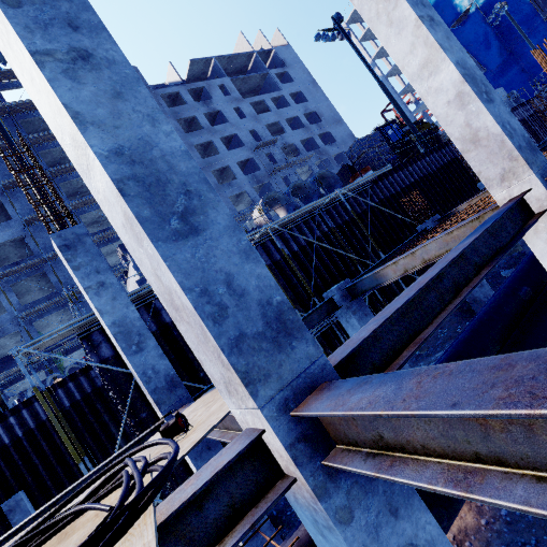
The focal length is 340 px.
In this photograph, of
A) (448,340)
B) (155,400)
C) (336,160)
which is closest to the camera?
(155,400)

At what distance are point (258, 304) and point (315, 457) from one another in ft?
3.35

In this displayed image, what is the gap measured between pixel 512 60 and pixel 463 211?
50.3m

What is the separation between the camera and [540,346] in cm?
670

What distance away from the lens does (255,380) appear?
2132mm

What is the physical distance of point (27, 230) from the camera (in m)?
32.3

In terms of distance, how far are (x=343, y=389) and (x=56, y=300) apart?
33923 millimetres

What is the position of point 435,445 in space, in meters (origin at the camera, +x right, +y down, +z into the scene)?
(0.71, 0.75, 1.48)

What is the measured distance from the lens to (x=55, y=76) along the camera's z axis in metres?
2.32

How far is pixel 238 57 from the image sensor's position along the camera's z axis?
5368 centimetres

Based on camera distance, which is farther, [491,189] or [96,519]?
[491,189]

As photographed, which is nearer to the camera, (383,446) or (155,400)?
(383,446)

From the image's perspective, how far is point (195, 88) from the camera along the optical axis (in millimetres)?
47201

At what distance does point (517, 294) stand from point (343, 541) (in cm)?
763

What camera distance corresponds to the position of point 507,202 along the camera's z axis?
4.87 m

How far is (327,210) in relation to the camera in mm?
16096

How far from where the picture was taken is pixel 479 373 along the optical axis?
4.04ft

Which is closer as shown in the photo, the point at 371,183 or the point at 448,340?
the point at 448,340

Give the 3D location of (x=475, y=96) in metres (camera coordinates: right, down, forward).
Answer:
(2.82, -2.47, 4.82)

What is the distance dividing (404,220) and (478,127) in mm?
13615

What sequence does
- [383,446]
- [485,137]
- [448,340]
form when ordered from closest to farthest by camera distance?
[383,446], [485,137], [448,340]

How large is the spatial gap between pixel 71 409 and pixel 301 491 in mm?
17508

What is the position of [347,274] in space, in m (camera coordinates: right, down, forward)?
(3.27, 0.05, 15.09)
